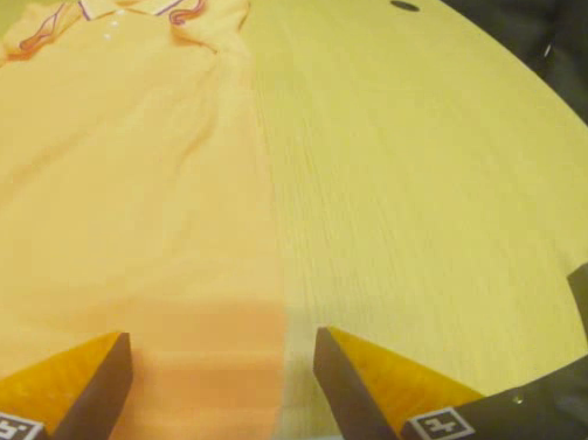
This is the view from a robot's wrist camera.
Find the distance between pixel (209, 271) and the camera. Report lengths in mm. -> 196 millimetres
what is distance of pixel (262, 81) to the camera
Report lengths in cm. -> 31.6 centimetres
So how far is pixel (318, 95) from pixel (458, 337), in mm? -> 246 millimetres
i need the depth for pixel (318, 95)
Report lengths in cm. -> 31.3 centimetres
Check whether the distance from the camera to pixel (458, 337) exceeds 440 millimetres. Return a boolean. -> False
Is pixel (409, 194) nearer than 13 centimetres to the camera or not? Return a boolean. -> False
